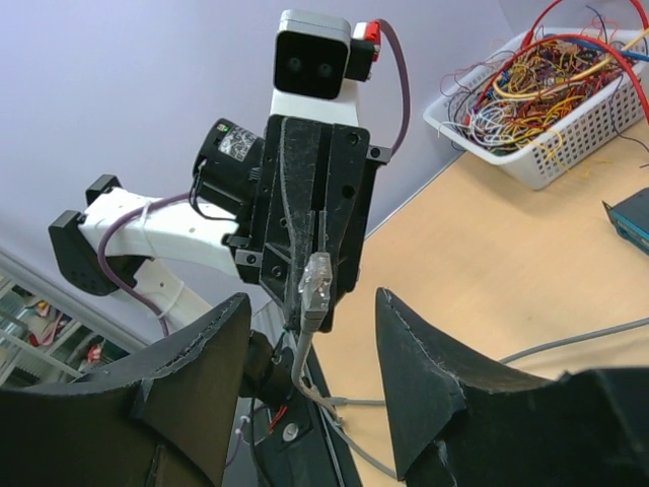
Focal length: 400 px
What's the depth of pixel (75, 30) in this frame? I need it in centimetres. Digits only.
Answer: 63.1
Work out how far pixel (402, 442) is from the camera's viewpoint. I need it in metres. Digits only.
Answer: 0.092
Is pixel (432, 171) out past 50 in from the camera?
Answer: nope
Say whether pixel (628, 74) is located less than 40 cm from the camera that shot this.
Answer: nope
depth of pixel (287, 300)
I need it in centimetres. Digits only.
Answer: 18.9
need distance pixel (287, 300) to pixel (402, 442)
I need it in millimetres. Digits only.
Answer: 105
